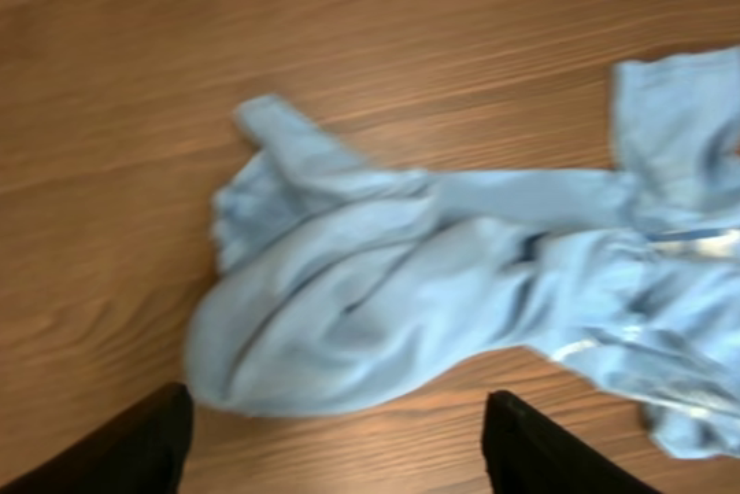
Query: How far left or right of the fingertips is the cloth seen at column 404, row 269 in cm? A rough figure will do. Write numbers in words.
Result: Right: four centimetres
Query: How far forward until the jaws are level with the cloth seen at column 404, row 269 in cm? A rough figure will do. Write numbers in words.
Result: Twenty centimetres
